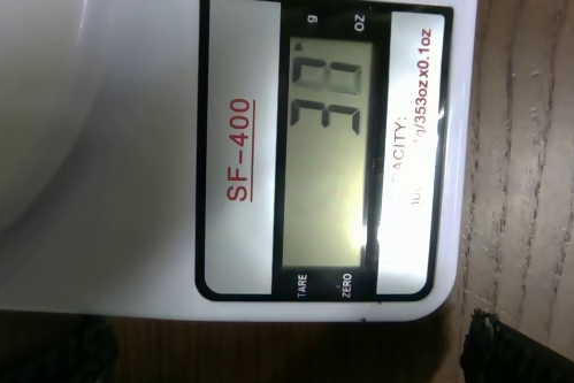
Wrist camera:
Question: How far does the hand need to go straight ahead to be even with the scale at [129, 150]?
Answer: 10mm.

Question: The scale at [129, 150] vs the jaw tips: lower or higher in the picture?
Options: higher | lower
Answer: higher

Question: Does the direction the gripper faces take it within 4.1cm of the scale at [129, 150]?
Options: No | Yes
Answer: No

